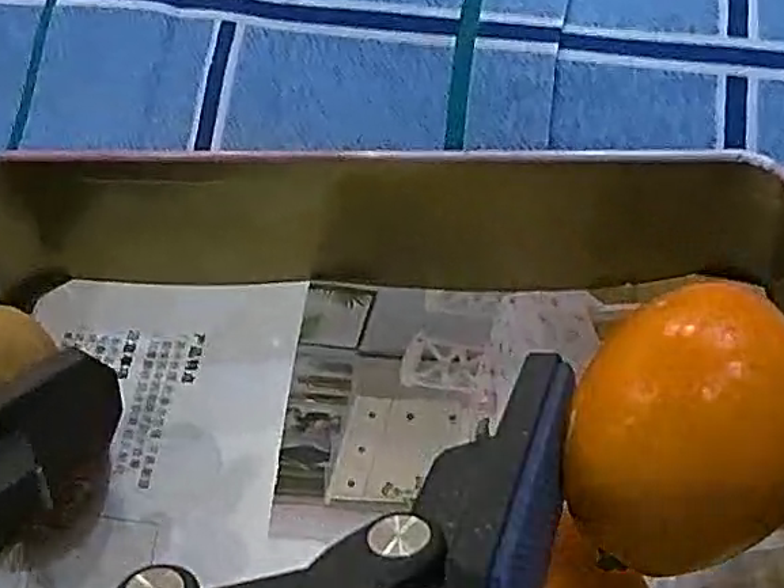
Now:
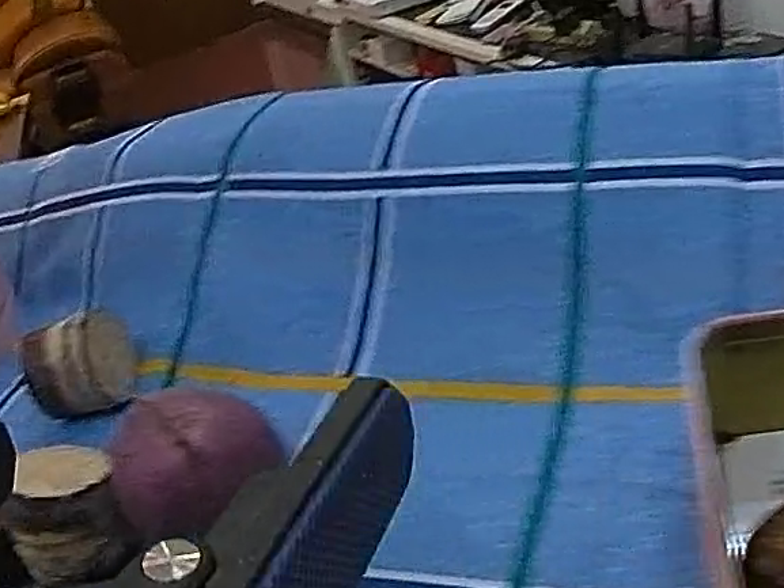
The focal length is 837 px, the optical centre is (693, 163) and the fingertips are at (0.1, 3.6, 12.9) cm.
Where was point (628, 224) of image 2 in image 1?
[80, 45]
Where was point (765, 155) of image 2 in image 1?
out of view
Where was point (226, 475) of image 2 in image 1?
out of view
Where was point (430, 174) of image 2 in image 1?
out of view
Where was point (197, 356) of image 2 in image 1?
out of view
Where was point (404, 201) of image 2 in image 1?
out of view
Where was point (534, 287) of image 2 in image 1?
[0, 102]
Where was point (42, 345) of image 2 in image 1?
out of view
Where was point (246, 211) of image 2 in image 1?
out of view
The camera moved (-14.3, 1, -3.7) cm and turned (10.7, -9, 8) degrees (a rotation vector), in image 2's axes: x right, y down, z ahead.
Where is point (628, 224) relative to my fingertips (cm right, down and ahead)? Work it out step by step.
In image 1: (80, 45)
Lens distortion: too large to triangulate
Depth ≈ 28.3 cm
Right of the camera = (x − centre x) × depth / focal length = (628 − 693) × 28.3 / 837 = -2.2 cm
Down from the camera = (y − centre y) × depth / focal length = (224 − 163) × 28.3 / 837 = 2.1 cm
From the fingertips = (right, down, depth) − fingertips = (-2.2, 2.1, 28.3) − (0.1, 3.6, 12.9) = (-2.3, -1.5, 15.4) cm
Between the fingers? no
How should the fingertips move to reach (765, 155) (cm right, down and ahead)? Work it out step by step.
In image 1: out of view, so can't triangulate
Depth ≈ 29.0 cm
Right of the camera = (x − centre x) × depth / focal length = (765 − 693) × 29.0 / 837 = 2.5 cm
Down from the camera = (y − centre y) × depth / focal length = (155 − 163) × 29.0 / 837 = -0.3 cm
From the fingertips = (right, down, depth) − fingertips = (2.5, -0.3, 29.0) − (0.1, 3.6, 12.9) = (2.4, -3.9, 16.1) cm
Between the fingers? no
